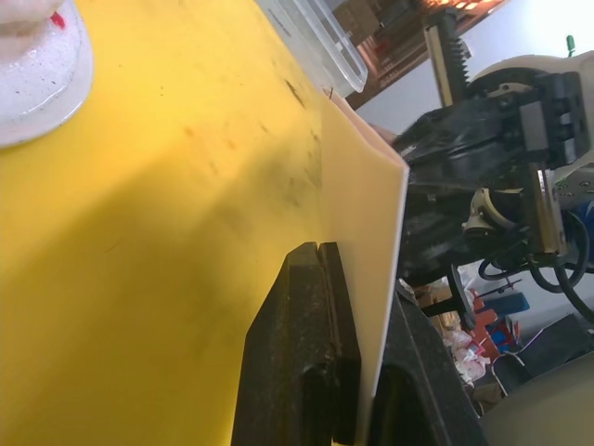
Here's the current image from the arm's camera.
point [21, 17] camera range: 96 mm.
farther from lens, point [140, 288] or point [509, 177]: Point [509, 177].
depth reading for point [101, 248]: 110 mm.
